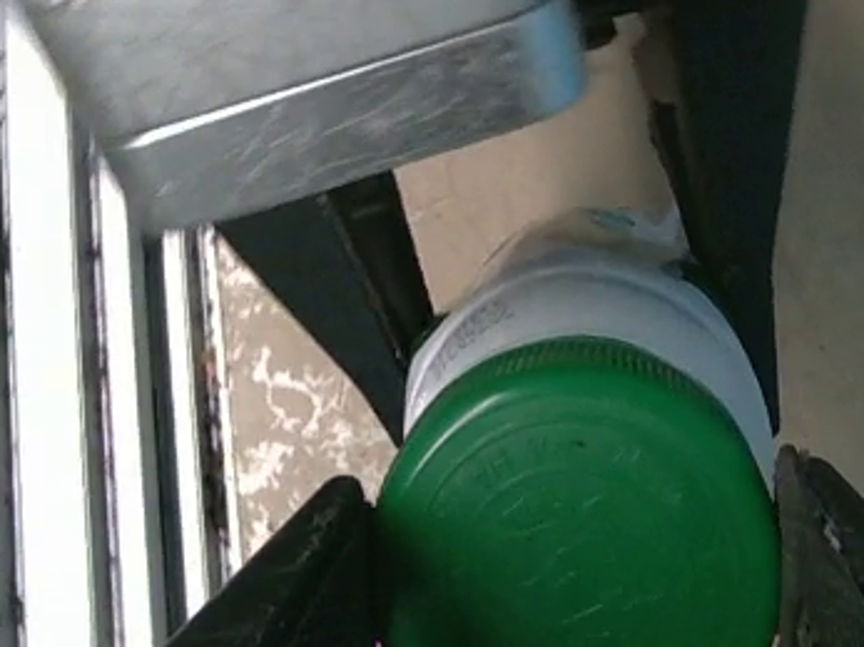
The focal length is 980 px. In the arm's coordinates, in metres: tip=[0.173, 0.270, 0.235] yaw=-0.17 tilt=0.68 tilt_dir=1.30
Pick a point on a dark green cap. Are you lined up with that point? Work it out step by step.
Dark green cap: pixel (576, 558)
Where the gripper would land, going straight down: (578, 515)
Offset right in the image ≈ -0.001 m
Offset up in the image ≈ -0.002 m
Image right, in the arm's axes = (cos(yaw), sin(yaw)) = (cos(-0.17), sin(-0.17)) = (0.986, -0.169)
Image up, in the arm's axes = (-sin(yaw), cos(yaw)) = (0.169, 0.986)
Move = offset right · image right + offset up · image up = -0.001 · (0.986, -0.169) + (-0.002) · (0.169, 0.986) = (-0.001, -0.002) m
Goal = tip + move = (0.173, 0.270) + (-0.001, -0.002) = (0.172, 0.268) m
Distance to move = √((-0.001)² + (-0.002)²) = 0.002 m
Lined up (within 0.02 m)? 0.002 < 0.02, so yes
